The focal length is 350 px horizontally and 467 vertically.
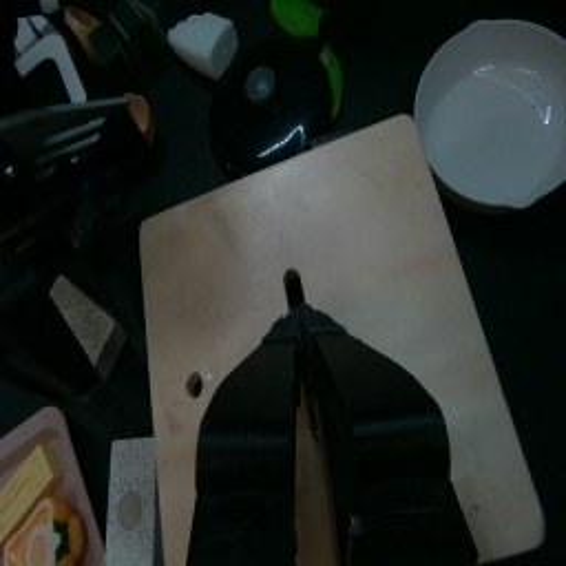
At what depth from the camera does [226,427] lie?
0.074 metres

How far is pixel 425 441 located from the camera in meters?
0.071

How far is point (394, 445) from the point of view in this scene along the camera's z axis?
0.234 feet

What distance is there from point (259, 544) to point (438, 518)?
0.035 meters

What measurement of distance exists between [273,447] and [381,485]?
0.023 m

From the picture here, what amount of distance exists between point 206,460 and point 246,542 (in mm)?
14

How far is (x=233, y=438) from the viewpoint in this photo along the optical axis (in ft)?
0.236

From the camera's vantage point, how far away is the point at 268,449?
7.1 centimetres

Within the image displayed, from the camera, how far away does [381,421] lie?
0.073 metres

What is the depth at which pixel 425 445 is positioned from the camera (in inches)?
2.80

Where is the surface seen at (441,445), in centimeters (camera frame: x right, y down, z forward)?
(3.2, 2.5, 7.1)

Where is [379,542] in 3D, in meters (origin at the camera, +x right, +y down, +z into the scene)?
(0.018, 0.037, 0.065)

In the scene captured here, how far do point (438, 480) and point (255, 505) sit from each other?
1.50 inches

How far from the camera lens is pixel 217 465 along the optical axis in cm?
7.0

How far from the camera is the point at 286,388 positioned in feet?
0.284

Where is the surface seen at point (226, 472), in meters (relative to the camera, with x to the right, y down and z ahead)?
(-0.012, 0.029, 0.070)
